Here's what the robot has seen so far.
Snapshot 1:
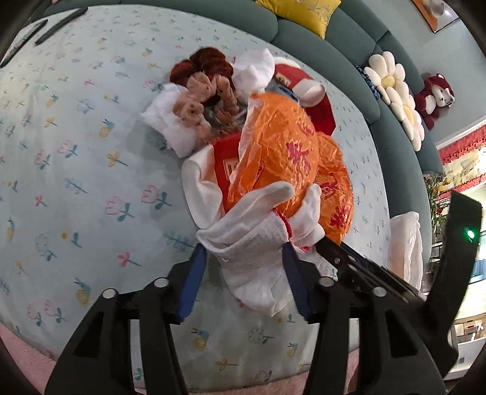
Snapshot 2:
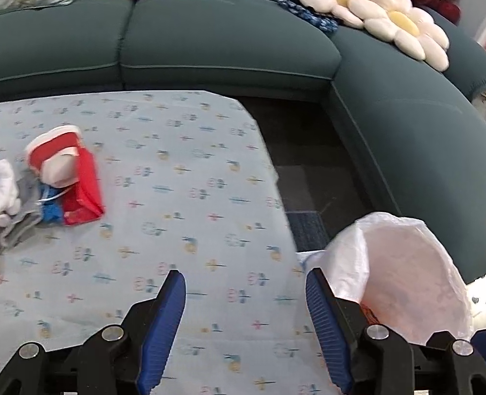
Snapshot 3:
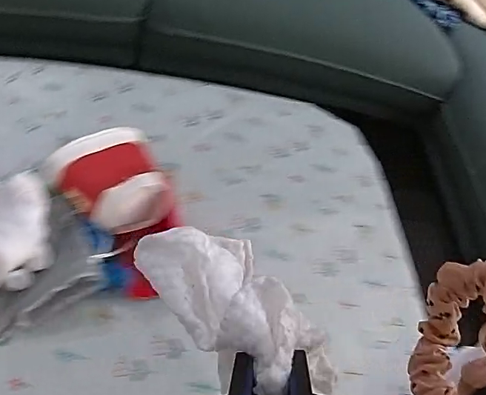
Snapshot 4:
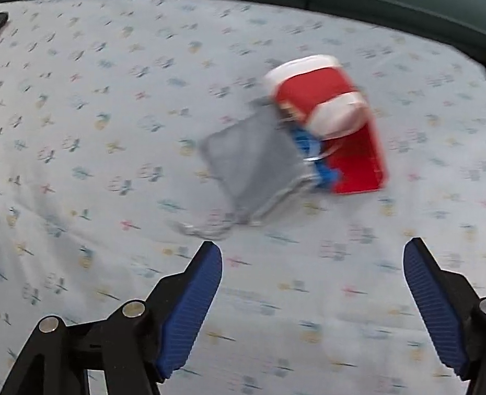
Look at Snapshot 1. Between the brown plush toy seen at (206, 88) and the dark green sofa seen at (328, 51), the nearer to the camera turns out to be the brown plush toy.
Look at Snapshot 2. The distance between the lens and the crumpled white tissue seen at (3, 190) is 27 centimeters.
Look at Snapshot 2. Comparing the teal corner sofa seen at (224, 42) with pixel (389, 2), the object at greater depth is pixel (389, 2).
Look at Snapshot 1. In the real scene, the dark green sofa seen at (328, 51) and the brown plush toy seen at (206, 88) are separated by 93 centimeters, point to point.
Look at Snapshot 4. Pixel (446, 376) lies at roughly 22 centimeters from the camera.
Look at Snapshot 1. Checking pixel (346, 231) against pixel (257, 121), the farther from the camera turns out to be pixel (346, 231).
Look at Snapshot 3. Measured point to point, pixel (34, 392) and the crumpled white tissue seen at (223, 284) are 21 centimeters apart.
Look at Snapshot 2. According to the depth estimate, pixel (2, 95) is 66 centimeters from the camera.
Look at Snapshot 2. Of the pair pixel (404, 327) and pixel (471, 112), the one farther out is pixel (471, 112).
